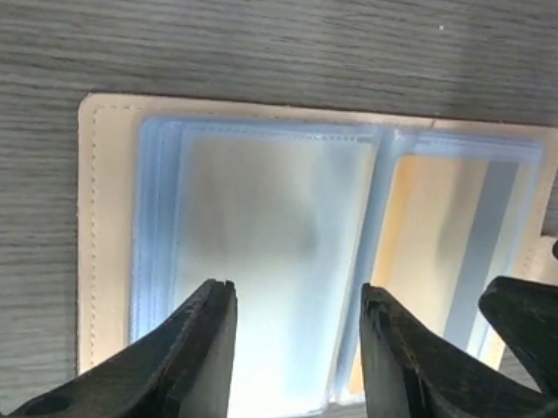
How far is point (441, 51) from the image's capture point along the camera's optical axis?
17.4 cm

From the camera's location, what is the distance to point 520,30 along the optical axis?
18.1 centimetres

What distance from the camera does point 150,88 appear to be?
0.150m

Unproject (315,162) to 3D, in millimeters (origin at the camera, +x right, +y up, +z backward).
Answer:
(11, 13, -168)

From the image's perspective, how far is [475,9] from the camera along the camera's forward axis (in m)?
0.173

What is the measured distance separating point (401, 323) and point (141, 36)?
0.304ft

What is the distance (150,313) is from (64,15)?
3.21 inches

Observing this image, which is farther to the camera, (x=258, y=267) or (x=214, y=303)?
(x=258, y=267)

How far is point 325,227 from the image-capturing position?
176mm

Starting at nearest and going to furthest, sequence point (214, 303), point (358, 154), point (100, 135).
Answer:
point (214, 303) < point (100, 135) < point (358, 154)

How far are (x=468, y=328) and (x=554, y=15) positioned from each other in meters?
0.112

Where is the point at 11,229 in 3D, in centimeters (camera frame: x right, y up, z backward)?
(-6.8, -0.5, -15.0)

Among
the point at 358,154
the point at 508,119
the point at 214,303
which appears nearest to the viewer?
the point at 214,303

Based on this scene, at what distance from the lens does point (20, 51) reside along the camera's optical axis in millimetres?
137

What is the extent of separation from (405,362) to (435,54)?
11.3 cm

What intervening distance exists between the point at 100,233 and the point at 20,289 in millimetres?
26

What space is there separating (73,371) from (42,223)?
0.047m

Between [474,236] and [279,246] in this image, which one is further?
[474,236]

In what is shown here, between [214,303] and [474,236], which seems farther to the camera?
[474,236]

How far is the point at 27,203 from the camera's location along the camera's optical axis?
0.150m

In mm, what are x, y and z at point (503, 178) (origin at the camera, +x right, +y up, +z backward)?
(76, 10, -194)

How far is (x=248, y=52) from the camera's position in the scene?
15.5 cm

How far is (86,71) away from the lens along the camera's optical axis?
5.66 inches
